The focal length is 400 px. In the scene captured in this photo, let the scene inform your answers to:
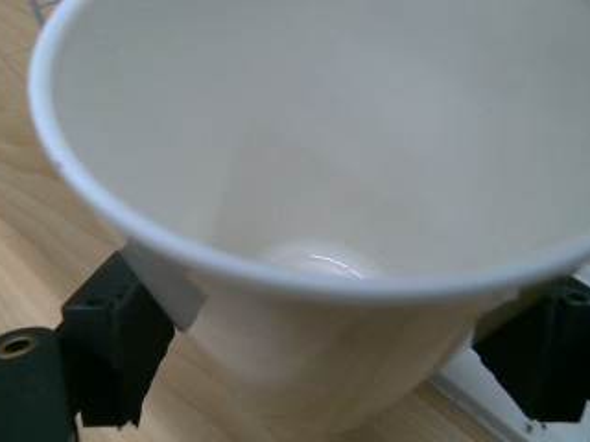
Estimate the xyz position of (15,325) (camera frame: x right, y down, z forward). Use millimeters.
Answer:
(-137, 51, 190)

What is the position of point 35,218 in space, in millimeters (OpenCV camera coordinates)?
(-153, -2, 229)

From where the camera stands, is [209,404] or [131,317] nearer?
[131,317]

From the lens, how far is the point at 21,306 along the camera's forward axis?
0.643ft

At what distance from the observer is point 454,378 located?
0.177m

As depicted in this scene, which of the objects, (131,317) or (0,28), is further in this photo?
(0,28)

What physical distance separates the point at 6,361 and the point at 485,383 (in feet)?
0.584

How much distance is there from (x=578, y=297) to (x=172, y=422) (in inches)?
6.31

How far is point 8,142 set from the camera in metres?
0.265

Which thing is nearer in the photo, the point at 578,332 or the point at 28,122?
the point at 578,332

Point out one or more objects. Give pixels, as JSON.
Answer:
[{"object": "smooth white tapered paper cup", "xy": [349, 185]}]

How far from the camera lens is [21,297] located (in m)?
0.199

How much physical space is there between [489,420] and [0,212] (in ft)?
0.915

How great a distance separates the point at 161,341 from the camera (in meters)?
0.081

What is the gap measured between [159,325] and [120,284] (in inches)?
0.50

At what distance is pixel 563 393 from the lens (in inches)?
2.91

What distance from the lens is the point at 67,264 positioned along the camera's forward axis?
8.35 inches

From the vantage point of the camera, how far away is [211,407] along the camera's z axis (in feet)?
0.574
